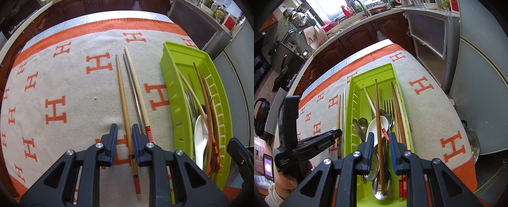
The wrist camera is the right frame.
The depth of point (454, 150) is 12 centimeters.
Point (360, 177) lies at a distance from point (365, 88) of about 22 centimeters.
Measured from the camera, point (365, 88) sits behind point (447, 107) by 11 centimeters.
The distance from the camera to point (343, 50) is 90 centimeters.
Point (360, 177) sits 15 centimeters from the camera.
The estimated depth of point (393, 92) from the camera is 22 centimeters.
